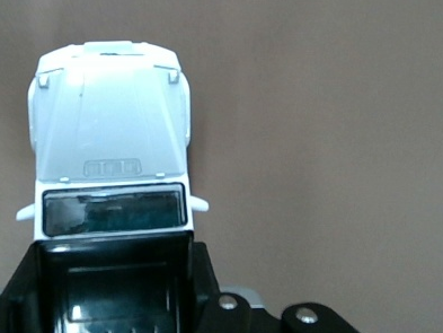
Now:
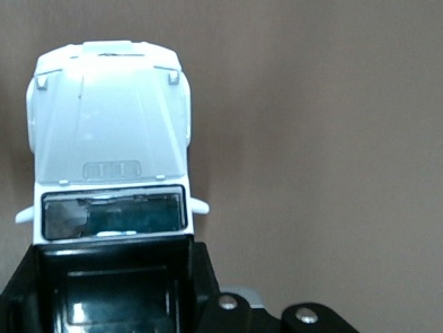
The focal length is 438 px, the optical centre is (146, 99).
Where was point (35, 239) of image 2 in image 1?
moved
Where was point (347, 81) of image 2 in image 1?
[344, 127]
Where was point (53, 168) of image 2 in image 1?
moved
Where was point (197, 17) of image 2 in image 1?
[216, 76]
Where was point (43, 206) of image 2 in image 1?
moved
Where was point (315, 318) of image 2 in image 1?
on the gripper
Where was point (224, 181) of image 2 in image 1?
[239, 212]
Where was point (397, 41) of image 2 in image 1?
[386, 92]
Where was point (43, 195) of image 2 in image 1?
moved
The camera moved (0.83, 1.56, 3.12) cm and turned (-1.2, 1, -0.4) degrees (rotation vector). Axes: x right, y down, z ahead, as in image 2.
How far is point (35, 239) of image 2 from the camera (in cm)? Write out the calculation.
Match in image 1: it moved, so can't triangulate
Depth ≈ 12.2 cm
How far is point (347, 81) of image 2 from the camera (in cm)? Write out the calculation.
Match in image 1: (344, 127)
Lens distortion: small
With the camera's turn undone = (344, 127) rotated by (1.2, -1, 0.4) degrees = (334, 119)
Parallax in y = 119 - 81 = 38 px
Pixels from centre = 119 - 99 = 20 px
Depth = (focal length × move down - pixels from centre × move ahead) / parallax = (438 × 1.56 - 20 × 3.12) / 38 = (683.28 - 62.4) / 38 = 620.88 / 38 = 16.3 cm
